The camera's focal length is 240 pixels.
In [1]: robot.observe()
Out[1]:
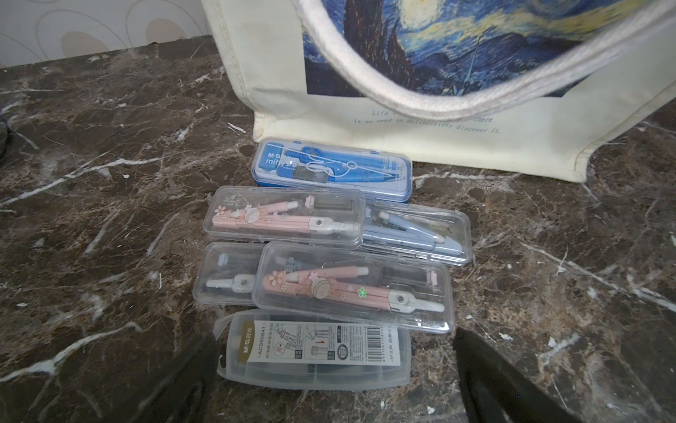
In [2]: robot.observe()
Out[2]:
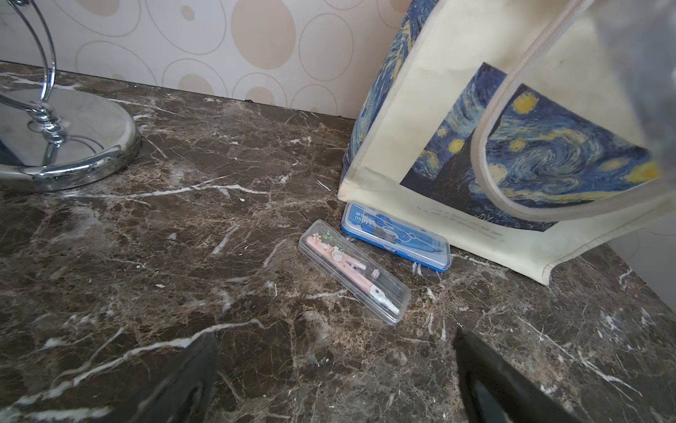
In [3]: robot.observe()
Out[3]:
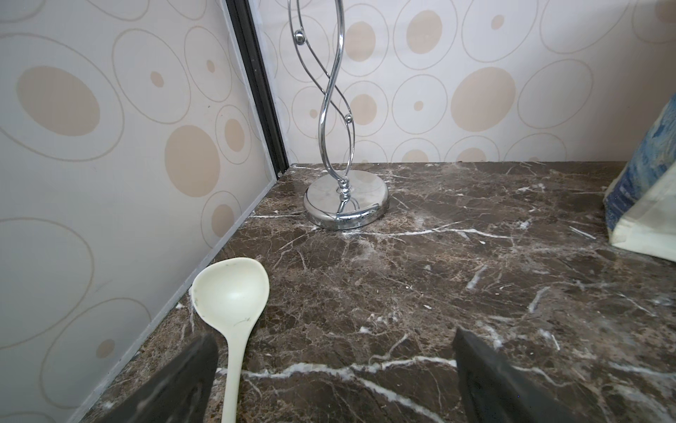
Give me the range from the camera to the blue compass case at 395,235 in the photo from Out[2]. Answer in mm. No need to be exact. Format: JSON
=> {"estimate_mm": 320}
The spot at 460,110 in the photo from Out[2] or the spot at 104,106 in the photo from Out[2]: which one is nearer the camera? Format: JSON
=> {"estimate": "spot at 460,110 in the photo from Out[2]"}
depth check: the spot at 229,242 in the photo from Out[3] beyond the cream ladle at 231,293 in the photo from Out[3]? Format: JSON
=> {"estimate": true}
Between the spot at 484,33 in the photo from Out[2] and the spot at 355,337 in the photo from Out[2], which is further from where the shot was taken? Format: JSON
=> {"estimate": "spot at 355,337 in the photo from Out[2]"}
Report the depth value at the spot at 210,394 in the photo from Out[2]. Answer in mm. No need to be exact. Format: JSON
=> {"estimate_mm": 90}
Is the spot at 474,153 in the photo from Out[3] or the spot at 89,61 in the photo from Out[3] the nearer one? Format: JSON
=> {"estimate": "spot at 89,61 in the photo from Out[3]"}
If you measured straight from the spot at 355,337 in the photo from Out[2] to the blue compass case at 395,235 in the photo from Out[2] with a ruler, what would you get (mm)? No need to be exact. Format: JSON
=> {"estimate_mm": 134}
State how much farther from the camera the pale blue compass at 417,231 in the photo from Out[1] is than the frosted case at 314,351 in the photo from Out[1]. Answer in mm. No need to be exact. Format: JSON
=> {"estimate_mm": 50}
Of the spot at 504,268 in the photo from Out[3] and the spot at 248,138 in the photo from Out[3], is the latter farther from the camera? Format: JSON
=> {"estimate": true}
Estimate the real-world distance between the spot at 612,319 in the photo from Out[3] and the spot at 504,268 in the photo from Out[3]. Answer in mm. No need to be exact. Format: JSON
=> {"estimate_mm": 85}
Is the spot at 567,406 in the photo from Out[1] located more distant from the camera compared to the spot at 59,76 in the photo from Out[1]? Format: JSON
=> {"estimate": false}
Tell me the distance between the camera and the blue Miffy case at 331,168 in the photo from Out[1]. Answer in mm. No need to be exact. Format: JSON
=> {"estimate_mm": 236}
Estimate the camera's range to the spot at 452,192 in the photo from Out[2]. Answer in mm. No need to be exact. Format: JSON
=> {"estimate_mm": 301}
